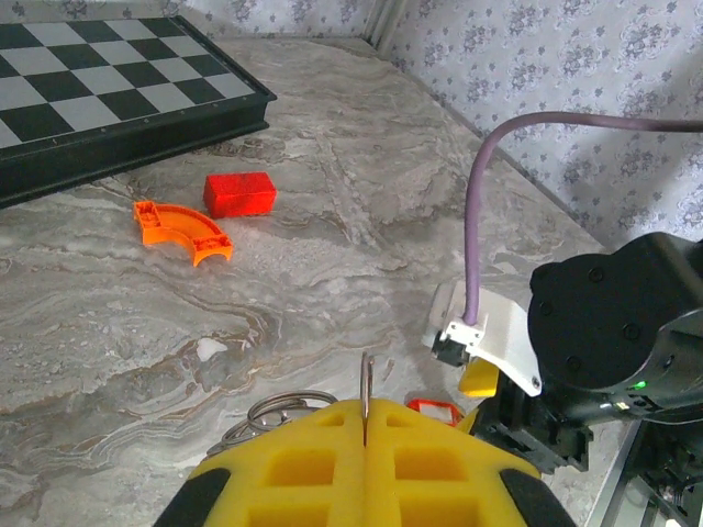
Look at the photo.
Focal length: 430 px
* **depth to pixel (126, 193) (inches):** 15.2
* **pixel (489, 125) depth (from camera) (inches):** 31.5
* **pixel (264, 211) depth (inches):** 16.9
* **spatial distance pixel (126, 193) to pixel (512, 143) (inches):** 25.9
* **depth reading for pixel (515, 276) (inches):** 20.7
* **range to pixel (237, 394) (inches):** 12.2
